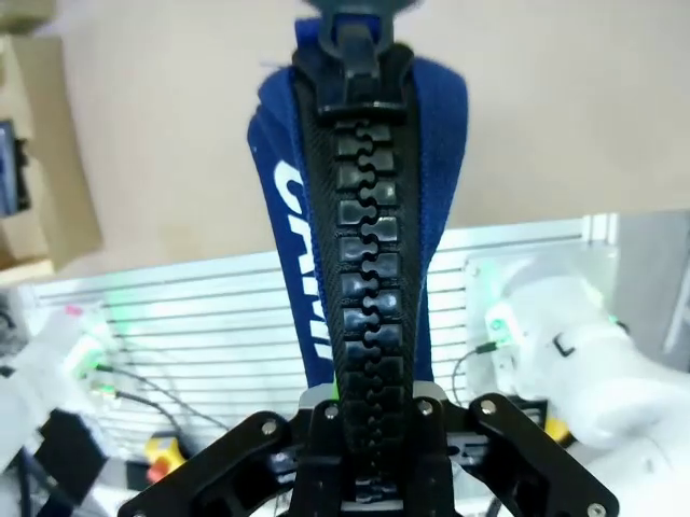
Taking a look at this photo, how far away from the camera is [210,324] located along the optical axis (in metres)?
0.575

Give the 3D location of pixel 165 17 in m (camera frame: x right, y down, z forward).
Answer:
(-0.164, -0.229, 0.282)

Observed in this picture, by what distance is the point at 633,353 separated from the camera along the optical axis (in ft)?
1.041

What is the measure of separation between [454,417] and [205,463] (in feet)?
0.233

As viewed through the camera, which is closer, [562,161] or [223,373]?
[562,161]

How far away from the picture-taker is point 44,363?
0.491 meters

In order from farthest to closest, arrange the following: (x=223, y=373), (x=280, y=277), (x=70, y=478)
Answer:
(x=70, y=478) > (x=223, y=373) > (x=280, y=277)

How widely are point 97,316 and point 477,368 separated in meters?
0.629

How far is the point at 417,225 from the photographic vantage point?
75 mm

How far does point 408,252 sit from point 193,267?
517mm

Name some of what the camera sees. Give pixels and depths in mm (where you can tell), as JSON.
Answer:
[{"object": "navy pencil case", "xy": [437, 225]}, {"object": "tan bench", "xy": [583, 108], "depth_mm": 291}]

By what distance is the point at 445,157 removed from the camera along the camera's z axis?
90 mm

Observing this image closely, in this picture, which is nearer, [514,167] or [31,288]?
[514,167]

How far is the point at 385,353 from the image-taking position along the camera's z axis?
82mm

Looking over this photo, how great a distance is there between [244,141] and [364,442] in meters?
0.300

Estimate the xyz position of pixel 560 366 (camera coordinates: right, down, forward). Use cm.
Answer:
(22.7, 10.4, 36.3)

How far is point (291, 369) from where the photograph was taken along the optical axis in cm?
59.6

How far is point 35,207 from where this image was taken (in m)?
0.279
